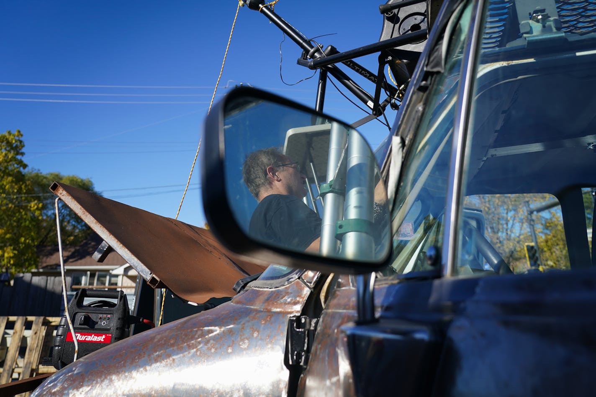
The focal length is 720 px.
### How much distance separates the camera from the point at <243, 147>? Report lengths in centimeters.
About 125.6 centimeters from the camera.

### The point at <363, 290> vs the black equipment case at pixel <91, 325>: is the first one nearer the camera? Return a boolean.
true

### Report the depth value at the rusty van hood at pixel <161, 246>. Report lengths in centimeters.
Roughly 295.1 centimeters from the viewpoint.

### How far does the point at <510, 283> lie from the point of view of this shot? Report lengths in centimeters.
Roughly 113.7 centimeters from the viewpoint.

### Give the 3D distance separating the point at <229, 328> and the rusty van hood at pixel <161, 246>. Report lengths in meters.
It's about 1.522 meters.

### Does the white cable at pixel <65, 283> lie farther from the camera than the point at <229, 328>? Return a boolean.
true

